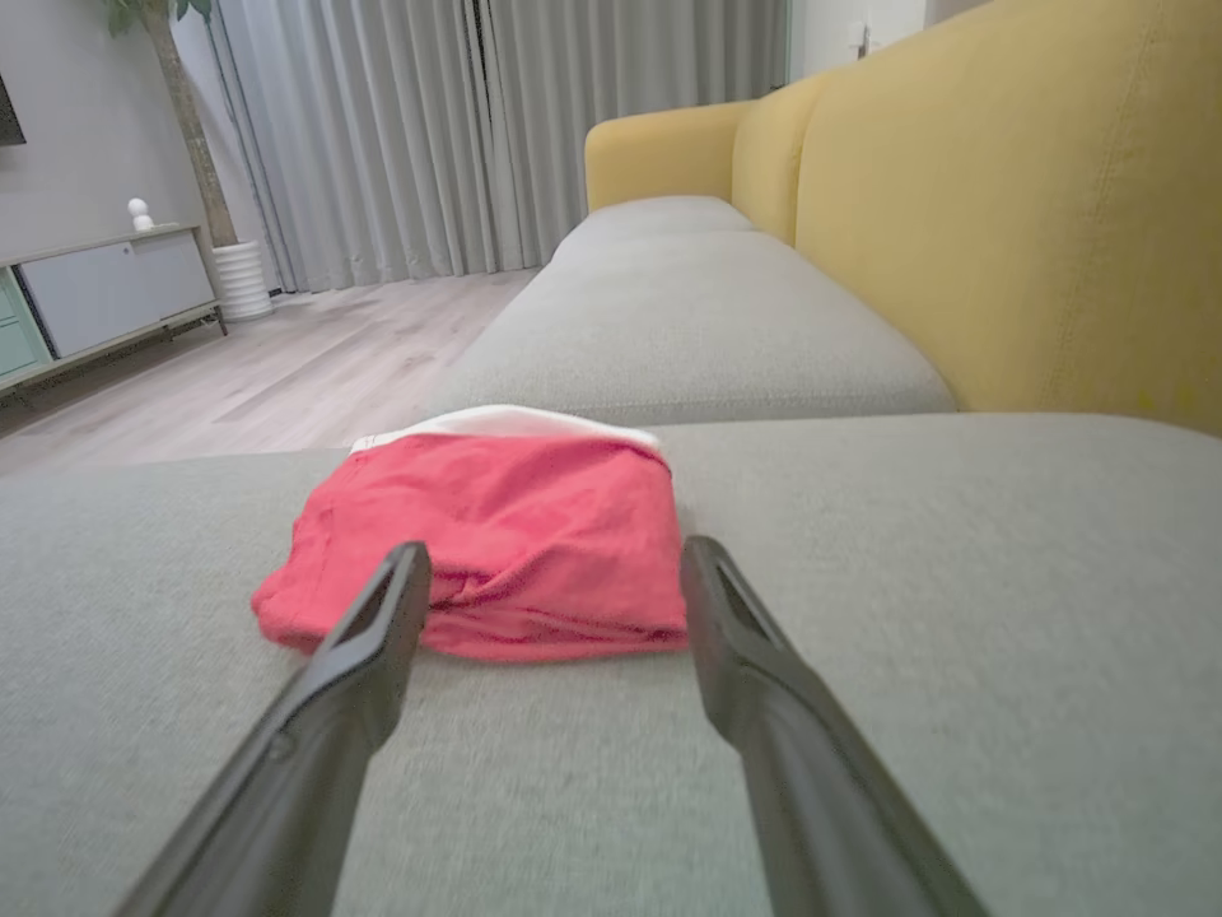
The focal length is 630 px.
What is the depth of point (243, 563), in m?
0.329
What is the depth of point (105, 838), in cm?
20.3
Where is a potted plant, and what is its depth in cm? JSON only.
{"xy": [237, 256], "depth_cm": 305.3}
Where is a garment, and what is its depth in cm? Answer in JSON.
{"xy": [526, 488], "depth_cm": 29.1}
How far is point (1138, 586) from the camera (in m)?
0.248
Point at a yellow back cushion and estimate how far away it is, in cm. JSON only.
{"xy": [1081, 161], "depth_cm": 45.5}
